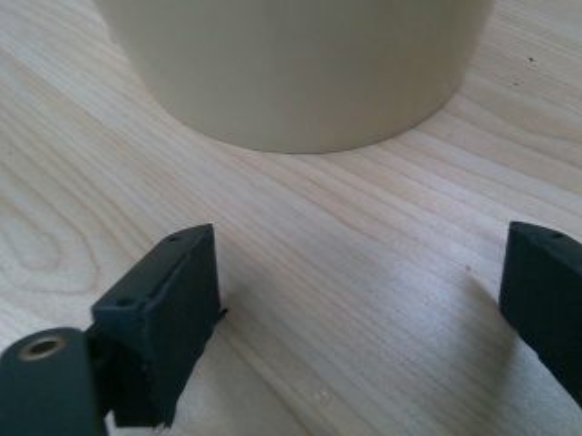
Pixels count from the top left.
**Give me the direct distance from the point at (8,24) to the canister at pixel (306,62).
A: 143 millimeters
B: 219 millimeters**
A

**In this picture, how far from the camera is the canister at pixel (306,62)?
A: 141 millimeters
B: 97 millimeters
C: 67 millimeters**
B

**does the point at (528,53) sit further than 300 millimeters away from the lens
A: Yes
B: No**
B

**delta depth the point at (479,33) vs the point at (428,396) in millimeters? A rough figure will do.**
28 millimeters

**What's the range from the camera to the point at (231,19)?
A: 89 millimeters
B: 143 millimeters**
A

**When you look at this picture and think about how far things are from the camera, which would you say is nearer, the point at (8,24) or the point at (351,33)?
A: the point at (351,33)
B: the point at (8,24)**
A

